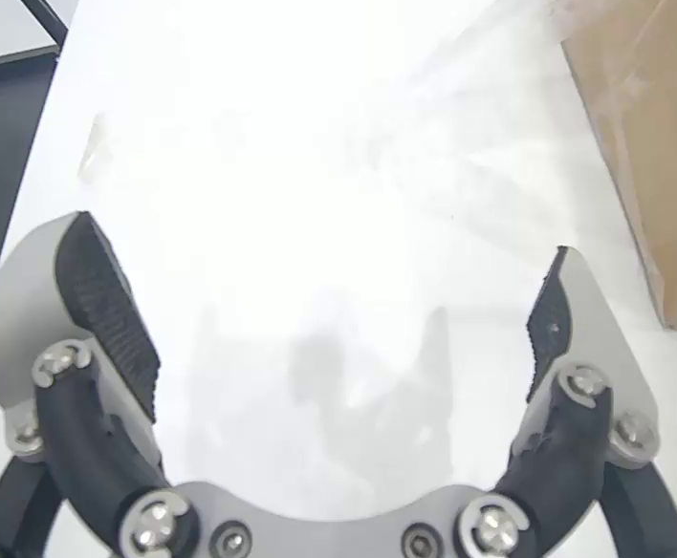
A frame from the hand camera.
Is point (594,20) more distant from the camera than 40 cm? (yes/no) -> No
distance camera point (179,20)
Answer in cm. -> Its depth is about 30.9 cm.
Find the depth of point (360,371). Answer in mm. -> Estimated at 225 mm.
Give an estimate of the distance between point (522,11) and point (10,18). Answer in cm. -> About 150.9 cm, straight-line.
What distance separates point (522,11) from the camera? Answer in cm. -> It's about 28.4 cm away.
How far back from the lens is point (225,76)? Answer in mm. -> Roughly 289 mm from the viewpoint.
